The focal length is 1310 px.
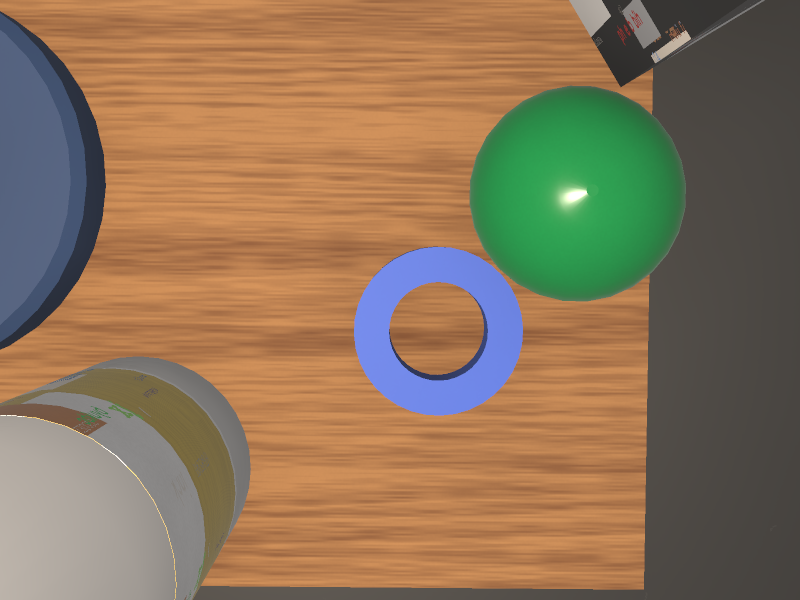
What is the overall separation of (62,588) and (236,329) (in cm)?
20.8

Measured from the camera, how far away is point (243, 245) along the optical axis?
44.1 cm

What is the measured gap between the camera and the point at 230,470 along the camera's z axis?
0.40m

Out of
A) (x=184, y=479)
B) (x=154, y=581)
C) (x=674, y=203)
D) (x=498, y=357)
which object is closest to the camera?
(x=154, y=581)

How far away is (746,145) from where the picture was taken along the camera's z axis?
0.44 metres

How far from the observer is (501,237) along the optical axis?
0.39 m

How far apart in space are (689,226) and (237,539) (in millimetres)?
186

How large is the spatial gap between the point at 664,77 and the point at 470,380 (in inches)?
4.78

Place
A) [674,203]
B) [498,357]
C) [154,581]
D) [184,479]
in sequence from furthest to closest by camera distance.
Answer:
1. [498,357]
2. [674,203]
3. [184,479]
4. [154,581]

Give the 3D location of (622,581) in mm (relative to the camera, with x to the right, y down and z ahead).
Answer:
(76, 96, 447)

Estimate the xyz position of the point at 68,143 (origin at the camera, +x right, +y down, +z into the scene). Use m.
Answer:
(-0.103, -0.048, 0.405)

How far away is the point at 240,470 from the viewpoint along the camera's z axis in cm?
41.8

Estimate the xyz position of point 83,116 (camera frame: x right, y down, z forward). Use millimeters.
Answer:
(-101, -59, 418)

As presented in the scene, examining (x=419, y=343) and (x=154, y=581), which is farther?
(x=419, y=343)

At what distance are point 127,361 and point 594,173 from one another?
162 millimetres

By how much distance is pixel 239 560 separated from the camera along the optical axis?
17.56 inches

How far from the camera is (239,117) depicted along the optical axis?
1.441 feet

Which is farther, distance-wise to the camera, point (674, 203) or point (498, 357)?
point (498, 357)

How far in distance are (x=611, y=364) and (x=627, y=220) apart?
80 millimetres

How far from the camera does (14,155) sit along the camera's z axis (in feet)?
1.33

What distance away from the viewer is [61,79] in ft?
1.34

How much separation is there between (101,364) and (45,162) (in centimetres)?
6.7

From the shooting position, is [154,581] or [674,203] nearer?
[154,581]
